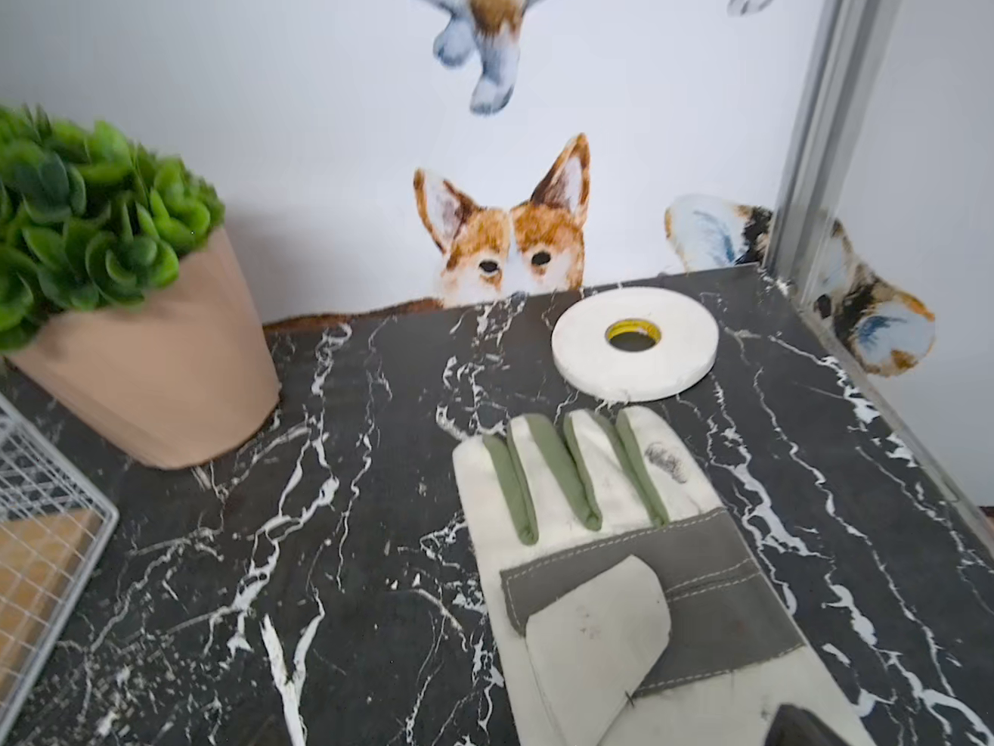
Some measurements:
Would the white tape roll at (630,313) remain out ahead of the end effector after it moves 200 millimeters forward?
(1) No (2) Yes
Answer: (2) Yes
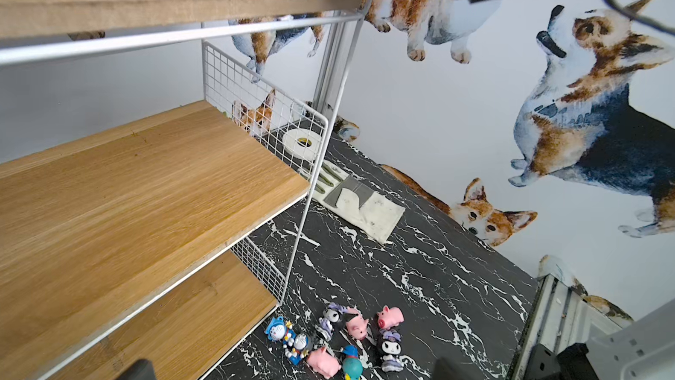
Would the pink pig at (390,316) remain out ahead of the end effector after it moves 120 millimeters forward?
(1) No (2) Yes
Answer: (2) Yes
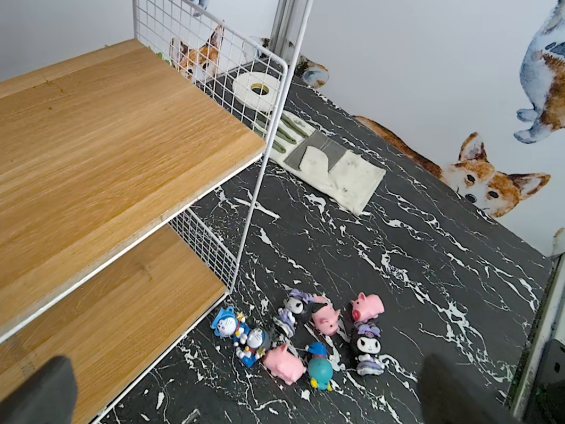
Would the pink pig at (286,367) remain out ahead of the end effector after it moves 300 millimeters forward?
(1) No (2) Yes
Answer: (1) No
